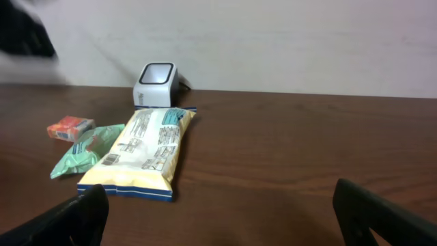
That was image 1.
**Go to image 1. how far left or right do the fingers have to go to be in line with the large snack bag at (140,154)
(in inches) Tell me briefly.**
Close to 4.6 inches left.

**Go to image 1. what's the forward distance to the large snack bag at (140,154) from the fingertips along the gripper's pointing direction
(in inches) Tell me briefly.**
8.4 inches more.

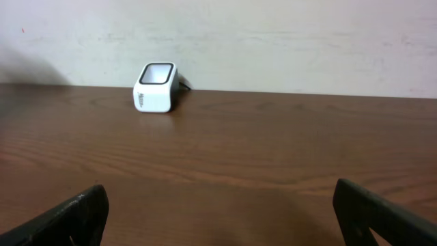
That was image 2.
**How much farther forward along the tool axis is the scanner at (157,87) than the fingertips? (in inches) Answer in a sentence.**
That'd be 16.0 inches.

